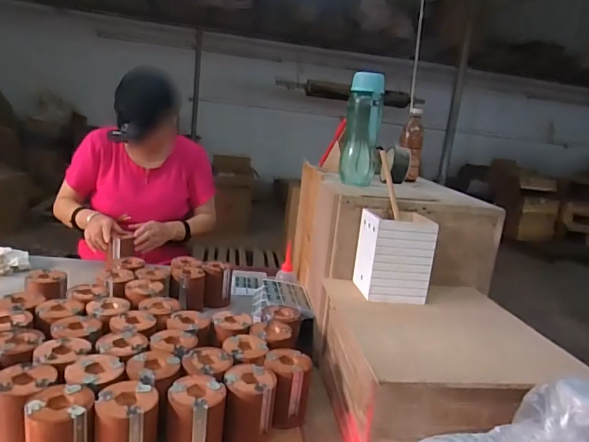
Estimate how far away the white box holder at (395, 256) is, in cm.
82.5
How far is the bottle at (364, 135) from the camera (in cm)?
94.5
